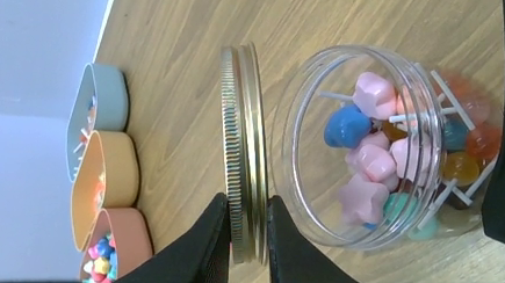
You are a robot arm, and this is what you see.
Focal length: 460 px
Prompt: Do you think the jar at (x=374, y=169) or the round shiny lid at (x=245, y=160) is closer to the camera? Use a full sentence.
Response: Weighing the jar at (x=374, y=169) against the round shiny lid at (x=245, y=160) for camera distance, the nearer is the round shiny lid.

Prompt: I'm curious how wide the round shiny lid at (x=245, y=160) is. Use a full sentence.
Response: A gripper closing on the round shiny lid at (x=245, y=160) needs an opening of about 1.2 cm.

